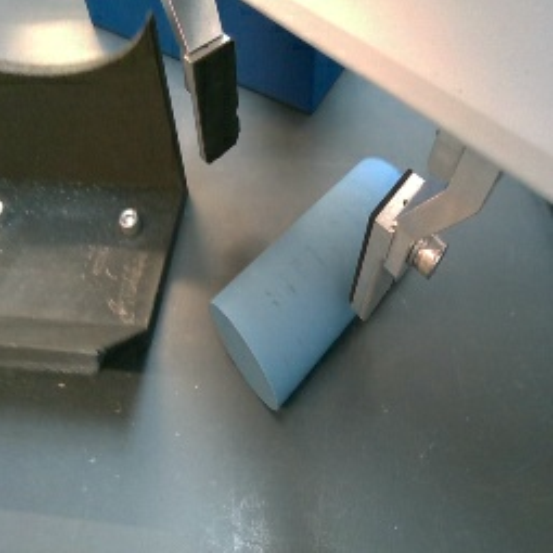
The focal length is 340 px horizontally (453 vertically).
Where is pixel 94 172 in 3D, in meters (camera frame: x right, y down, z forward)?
(-0.102, -0.044, 0.187)

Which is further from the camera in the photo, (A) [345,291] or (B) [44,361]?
(A) [345,291]

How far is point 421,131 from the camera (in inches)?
8.99

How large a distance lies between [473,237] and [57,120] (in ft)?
0.732

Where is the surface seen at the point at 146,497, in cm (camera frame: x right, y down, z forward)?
(-4.8, 6.1, 12.3)

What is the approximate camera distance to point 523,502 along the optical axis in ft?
0.405

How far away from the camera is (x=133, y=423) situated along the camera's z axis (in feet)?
0.445

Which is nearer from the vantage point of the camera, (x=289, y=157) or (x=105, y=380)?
(x=105, y=380)

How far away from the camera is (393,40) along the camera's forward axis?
68mm

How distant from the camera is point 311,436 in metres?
0.134

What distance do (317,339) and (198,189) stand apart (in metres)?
0.109

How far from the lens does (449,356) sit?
0.150 m

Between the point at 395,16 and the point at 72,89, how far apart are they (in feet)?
0.507

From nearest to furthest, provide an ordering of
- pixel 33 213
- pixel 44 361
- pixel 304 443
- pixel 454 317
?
pixel 44 361 → pixel 304 443 → pixel 454 317 → pixel 33 213

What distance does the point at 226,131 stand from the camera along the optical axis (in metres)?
0.171

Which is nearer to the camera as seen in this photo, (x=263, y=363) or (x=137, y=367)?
(x=263, y=363)

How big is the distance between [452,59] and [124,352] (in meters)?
0.145

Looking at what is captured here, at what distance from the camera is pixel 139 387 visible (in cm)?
14.3

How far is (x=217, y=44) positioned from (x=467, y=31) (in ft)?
0.378

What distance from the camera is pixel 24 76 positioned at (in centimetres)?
15.6

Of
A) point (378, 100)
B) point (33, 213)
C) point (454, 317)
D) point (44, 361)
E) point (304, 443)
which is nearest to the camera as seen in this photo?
point (44, 361)

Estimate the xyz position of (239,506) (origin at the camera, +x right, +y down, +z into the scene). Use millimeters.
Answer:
(-13, 63, 122)

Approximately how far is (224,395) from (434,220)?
95 mm
